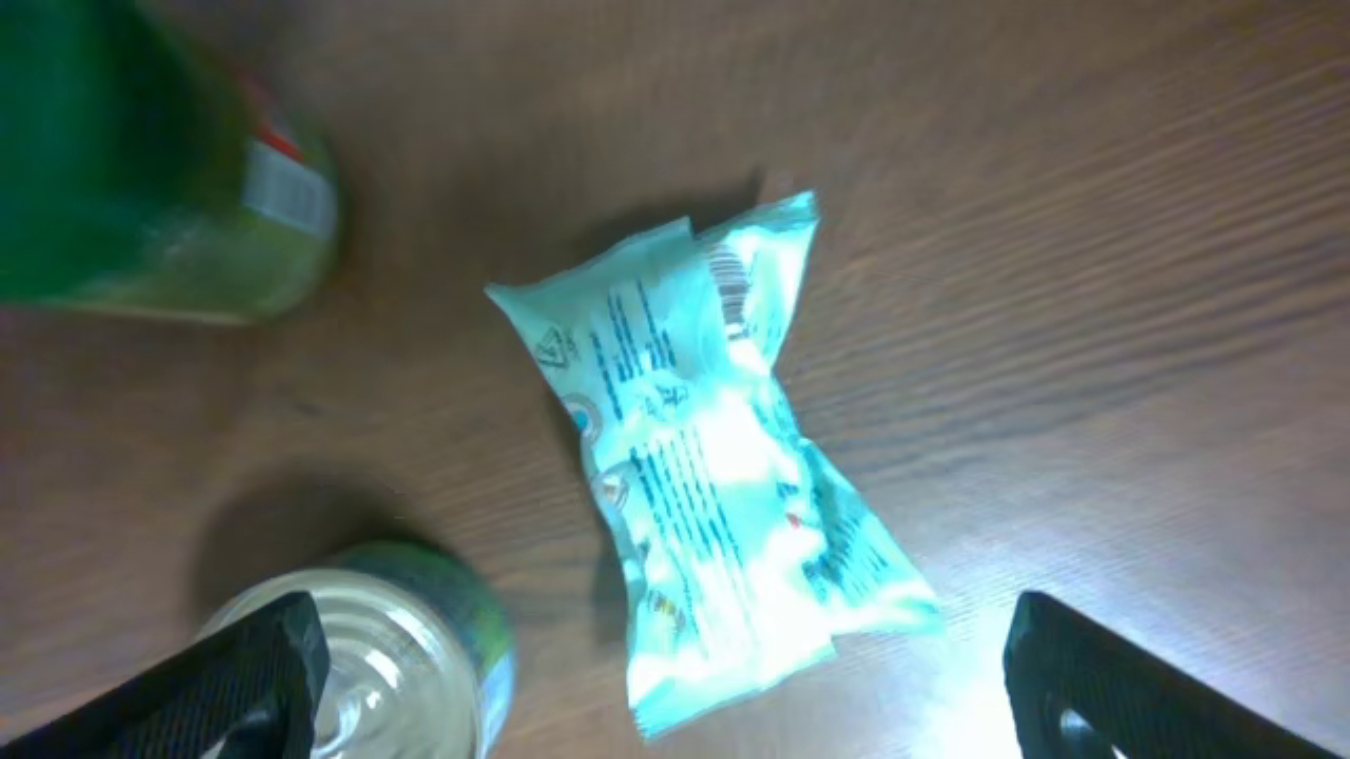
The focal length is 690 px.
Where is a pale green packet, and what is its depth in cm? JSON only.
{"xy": [766, 566], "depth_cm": 16.5}
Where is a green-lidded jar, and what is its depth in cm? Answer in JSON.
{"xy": [171, 197], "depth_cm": 13.1}
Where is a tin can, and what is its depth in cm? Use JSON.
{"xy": [414, 703], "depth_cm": 16.8}
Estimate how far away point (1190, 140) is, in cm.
19.2
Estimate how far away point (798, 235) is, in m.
0.175
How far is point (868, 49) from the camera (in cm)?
19.4
